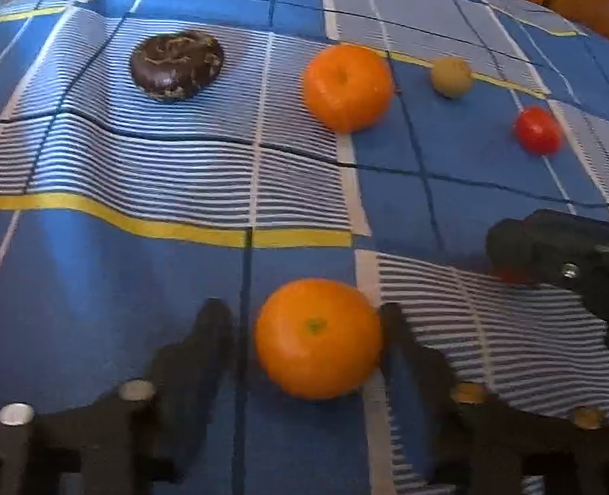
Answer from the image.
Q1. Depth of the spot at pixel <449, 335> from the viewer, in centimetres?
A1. About 13.5 cm from the camera.

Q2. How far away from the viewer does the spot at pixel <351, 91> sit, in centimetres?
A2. It's roughly 16.9 cm from the lens.

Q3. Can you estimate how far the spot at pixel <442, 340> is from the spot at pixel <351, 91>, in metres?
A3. It comes to 0.108 m.

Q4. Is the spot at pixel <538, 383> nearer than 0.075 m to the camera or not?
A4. No.

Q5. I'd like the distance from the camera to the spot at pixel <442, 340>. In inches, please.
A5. The spot at pixel <442, 340> sits about 5.3 in away.

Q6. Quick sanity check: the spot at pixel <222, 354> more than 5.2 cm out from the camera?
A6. Yes.

